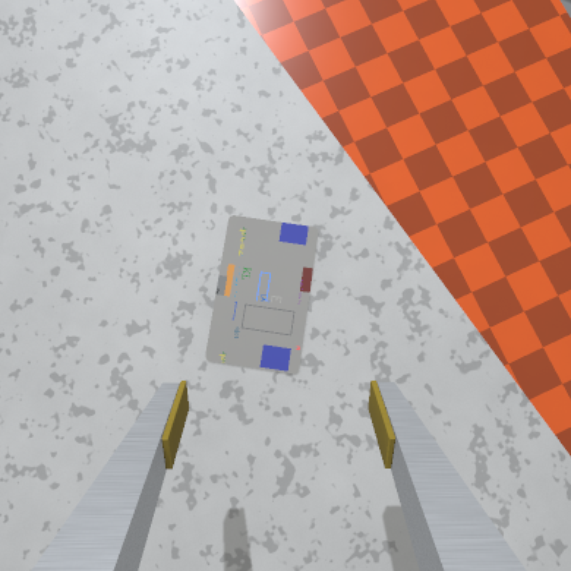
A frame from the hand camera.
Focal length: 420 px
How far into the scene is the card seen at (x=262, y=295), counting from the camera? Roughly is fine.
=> Roughly 0.24 m from the viewpoint.
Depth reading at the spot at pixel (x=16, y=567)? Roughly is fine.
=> Roughly 0.23 m from the viewpoint.
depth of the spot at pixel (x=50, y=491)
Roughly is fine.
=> Approximately 0.23 m.
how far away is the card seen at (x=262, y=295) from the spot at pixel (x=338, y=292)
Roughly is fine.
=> Roughly 0.04 m in a straight line.
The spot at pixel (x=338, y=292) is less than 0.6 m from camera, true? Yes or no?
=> Yes
